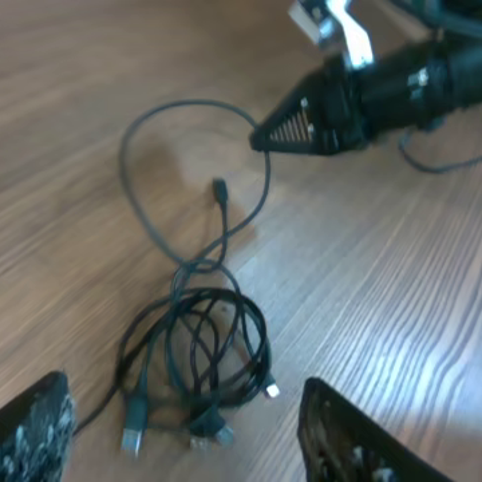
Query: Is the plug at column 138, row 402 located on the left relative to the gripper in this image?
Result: Yes.
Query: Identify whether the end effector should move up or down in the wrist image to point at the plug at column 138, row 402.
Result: down
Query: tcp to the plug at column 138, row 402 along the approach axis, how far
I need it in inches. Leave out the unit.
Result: 5.6
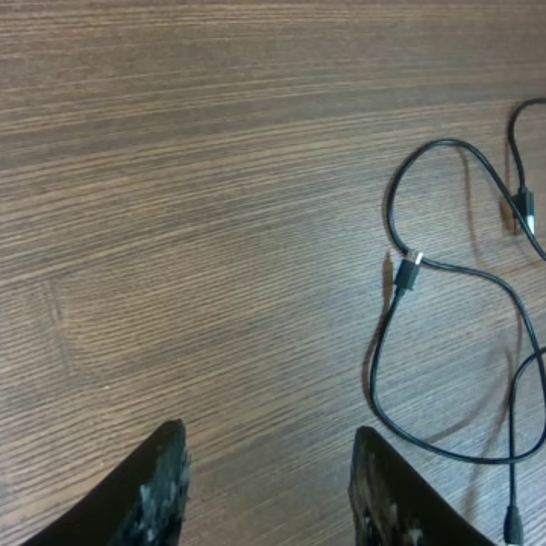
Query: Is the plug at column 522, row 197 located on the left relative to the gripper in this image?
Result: No.
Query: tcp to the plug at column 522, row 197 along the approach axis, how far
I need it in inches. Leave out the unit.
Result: 9.9
